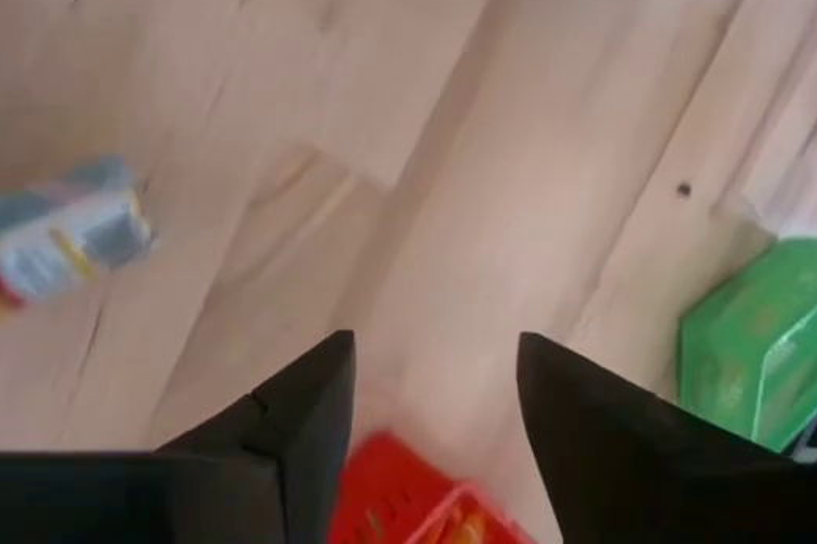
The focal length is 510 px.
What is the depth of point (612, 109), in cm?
23.6
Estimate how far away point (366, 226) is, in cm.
18.9
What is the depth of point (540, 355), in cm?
9.3
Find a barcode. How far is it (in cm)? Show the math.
Location: (115, 242)
Opposite edges: (87, 256), (145, 227)
Apparent span = √((145 - 87)² + (256 - 227)²) = 65 px
Physical span ≈ 1.5 cm
Distance from the camera = focal length × physical span / apparent span = 510 × 1.5 / 65 = 11.8 cm
